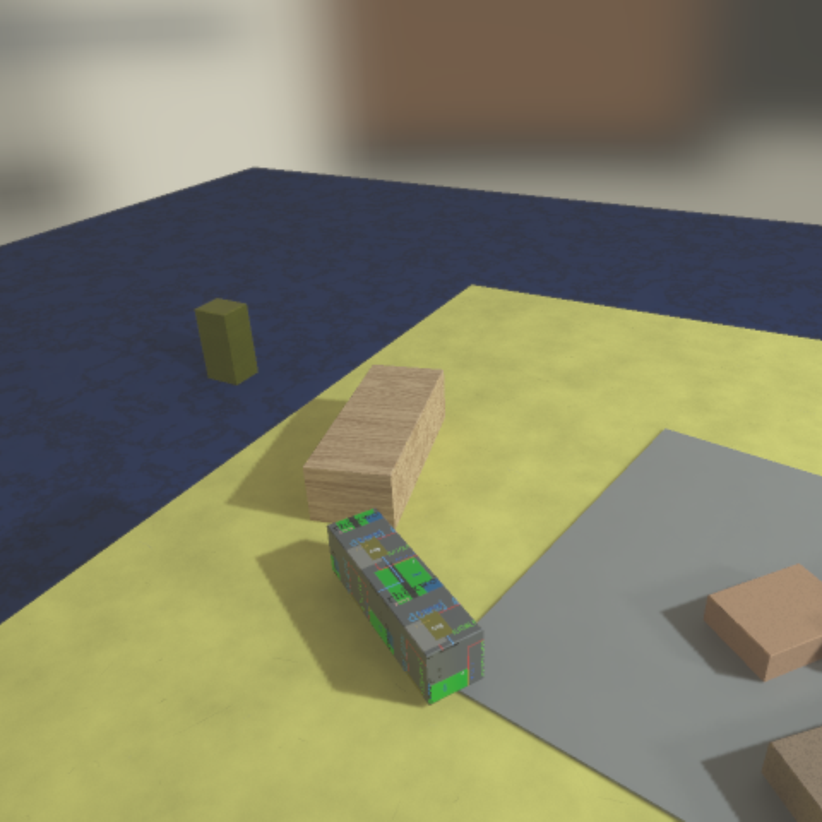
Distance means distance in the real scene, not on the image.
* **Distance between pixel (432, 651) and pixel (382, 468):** 20 cm
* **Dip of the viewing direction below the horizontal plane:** 29°
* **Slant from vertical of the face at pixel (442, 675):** 0°
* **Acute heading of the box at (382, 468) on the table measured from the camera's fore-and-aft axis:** 17°
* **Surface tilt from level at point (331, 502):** 90°
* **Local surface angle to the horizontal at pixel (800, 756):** 0°
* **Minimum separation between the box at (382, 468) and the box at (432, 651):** 3 cm
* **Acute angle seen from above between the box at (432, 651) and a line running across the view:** 62°
